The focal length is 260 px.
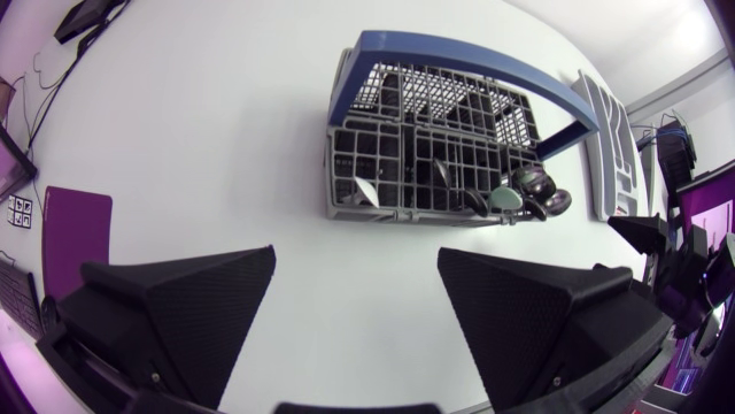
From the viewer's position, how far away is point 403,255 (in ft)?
0.994

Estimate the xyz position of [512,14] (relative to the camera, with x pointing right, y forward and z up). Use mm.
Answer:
(405, 473, 449)

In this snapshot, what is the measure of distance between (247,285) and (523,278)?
9.0cm

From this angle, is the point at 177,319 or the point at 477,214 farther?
the point at 477,214

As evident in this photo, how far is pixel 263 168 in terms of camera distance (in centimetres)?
29.8

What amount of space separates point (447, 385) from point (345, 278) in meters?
0.226

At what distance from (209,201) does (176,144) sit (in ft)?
0.322

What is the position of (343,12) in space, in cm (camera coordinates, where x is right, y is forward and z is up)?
(-2.2, 37.2, 29.9)

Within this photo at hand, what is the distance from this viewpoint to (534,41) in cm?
46.2

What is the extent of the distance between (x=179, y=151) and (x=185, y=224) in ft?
0.320

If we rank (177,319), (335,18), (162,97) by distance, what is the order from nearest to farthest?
(177,319) → (162,97) → (335,18)

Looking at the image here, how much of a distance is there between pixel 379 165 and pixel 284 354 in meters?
0.247

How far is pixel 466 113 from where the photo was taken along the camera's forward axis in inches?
8.70

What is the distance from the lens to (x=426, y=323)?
289 mm

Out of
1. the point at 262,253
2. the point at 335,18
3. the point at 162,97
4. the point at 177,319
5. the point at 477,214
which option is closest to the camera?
the point at 177,319

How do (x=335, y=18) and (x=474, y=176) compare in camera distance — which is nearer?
(x=474, y=176)

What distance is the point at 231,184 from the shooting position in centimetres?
28.7

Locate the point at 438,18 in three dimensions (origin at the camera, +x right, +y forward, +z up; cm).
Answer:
(15.6, 40.6, 32.3)

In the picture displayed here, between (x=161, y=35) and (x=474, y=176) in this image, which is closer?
(x=474, y=176)

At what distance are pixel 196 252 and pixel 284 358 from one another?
16.4 centimetres

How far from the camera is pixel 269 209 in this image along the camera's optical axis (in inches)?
11.38

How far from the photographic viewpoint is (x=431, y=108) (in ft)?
0.698

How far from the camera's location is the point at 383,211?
0.187 m
